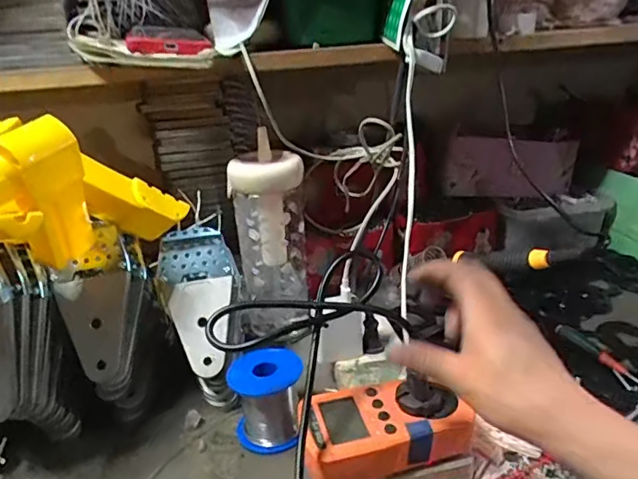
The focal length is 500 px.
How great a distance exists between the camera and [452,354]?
0.311 metres

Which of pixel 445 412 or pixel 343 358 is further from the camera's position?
pixel 343 358

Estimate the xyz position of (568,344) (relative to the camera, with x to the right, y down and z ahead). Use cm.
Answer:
(26.9, 11.3, 54.1)

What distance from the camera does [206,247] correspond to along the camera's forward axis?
0.523 meters

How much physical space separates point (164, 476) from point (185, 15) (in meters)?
0.742

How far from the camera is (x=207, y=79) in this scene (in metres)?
0.778

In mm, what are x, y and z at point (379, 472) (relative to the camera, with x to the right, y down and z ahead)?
(44, 168, 363)

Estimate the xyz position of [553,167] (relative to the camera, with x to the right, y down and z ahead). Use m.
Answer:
(0.425, -0.130, 0.912)

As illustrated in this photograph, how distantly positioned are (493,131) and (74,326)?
773 mm

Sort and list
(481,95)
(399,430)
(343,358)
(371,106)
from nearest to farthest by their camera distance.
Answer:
1. (399,430)
2. (343,358)
3. (481,95)
4. (371,106)

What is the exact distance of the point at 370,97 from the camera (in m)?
1.022

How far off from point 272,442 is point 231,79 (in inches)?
22.29

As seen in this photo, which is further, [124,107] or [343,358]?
[124,107]

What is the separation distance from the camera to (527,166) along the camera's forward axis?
905mm

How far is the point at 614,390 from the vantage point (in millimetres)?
490

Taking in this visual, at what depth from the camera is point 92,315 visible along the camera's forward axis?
1.535 ft

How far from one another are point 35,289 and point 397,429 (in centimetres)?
33.2

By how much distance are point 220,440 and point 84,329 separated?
6.33 inches

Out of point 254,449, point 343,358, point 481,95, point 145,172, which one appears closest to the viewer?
point 254,449

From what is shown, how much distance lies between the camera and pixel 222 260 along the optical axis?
523 mm

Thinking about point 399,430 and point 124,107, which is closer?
point 399,430

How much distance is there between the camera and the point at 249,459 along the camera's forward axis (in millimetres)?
432

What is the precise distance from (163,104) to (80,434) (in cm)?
48.8
